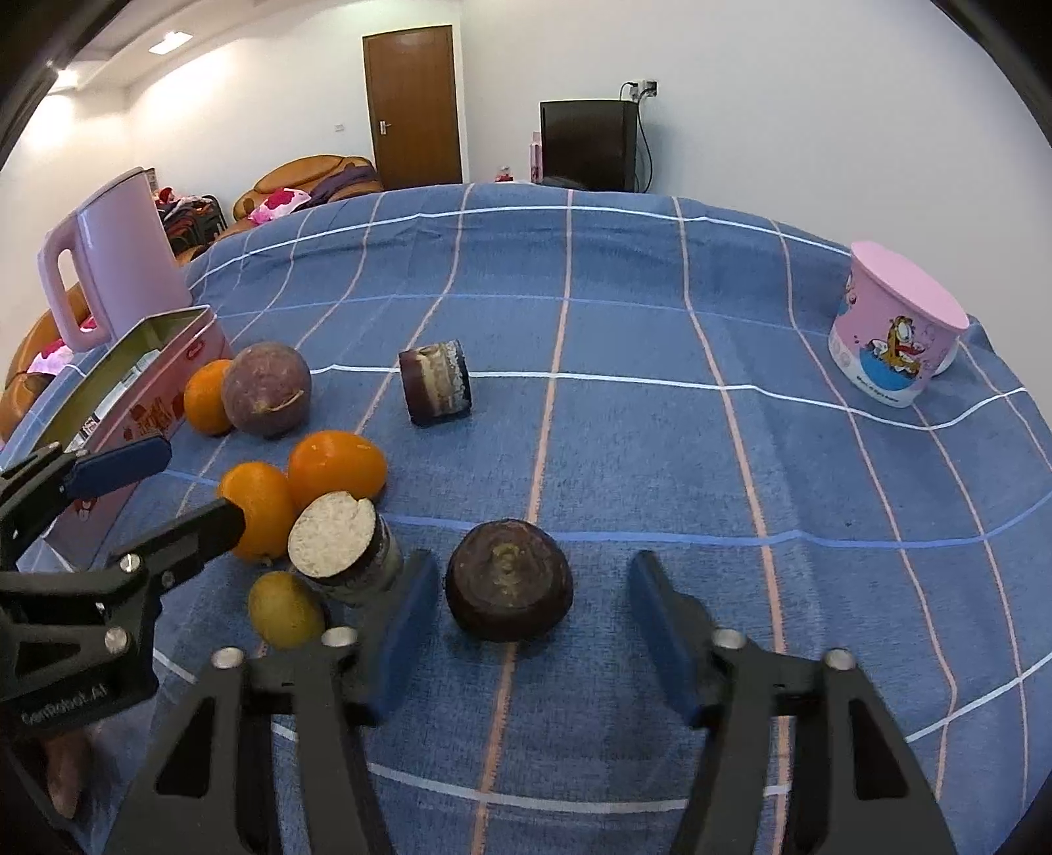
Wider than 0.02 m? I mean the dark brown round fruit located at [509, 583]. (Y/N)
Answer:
Y
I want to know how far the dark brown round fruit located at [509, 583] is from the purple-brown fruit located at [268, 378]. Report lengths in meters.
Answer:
0.144 m
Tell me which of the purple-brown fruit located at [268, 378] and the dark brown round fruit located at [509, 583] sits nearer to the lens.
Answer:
The dark brown round fruit
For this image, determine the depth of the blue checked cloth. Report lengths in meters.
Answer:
0.188 m
